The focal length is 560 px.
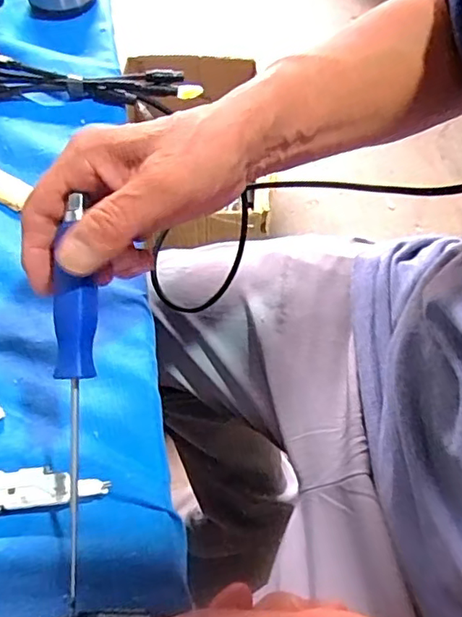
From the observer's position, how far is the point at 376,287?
1.462 feet

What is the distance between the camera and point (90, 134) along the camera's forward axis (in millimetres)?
264

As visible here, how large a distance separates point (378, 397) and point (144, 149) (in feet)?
0.81

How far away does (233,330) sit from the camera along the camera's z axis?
0.50 metres

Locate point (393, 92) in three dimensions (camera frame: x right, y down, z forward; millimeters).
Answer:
(101, -136, 345)

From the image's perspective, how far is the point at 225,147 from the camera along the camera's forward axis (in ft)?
0.89

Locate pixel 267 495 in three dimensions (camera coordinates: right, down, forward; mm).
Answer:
(43, 234, 728)

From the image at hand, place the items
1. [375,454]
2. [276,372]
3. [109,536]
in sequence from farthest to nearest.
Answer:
[276,372] > [375,454] > [109,536]

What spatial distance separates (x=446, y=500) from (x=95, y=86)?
0.39 meters

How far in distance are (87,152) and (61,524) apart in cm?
18.7

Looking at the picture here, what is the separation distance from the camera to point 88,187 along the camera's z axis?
0.27 m

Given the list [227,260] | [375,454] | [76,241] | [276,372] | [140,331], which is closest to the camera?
[76,241]

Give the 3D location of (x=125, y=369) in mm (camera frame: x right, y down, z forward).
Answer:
(-65, 36, 336)

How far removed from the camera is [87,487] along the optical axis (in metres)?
0.29

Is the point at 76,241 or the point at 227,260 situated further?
the point at 227,260

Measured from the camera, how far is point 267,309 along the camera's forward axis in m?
0.49

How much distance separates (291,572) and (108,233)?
0.29 m

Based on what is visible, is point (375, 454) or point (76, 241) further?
point (375, 454)

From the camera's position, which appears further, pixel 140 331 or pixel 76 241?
pixel 140 331

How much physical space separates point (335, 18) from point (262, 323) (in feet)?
4.70

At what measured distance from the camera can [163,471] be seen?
0.31m

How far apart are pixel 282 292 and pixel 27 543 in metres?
0.29

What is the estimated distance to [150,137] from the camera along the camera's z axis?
0.26 meters
